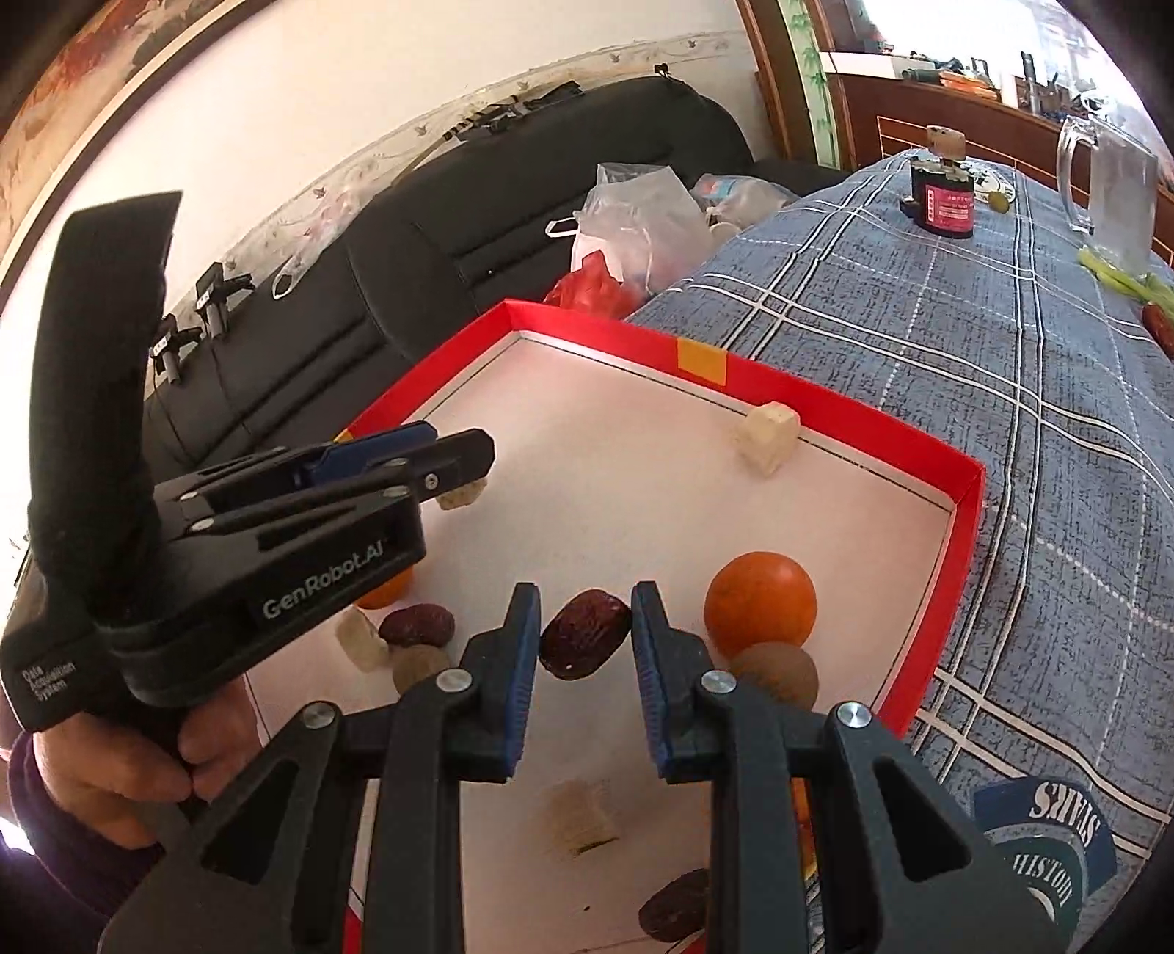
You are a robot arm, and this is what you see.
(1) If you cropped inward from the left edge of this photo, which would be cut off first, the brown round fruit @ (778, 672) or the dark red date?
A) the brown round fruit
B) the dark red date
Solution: B
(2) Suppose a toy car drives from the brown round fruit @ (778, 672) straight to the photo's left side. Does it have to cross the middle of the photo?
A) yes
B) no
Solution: A
